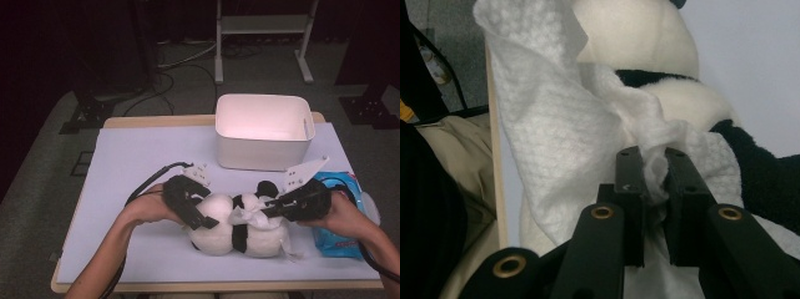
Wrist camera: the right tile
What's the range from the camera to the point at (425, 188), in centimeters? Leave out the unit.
32.4
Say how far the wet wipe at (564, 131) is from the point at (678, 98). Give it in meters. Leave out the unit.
0.088
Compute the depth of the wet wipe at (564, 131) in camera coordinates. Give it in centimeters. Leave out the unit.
10.6
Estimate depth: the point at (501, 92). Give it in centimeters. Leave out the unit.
10.8
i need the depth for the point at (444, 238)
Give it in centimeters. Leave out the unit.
32.6
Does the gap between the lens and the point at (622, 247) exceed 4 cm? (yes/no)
Yes
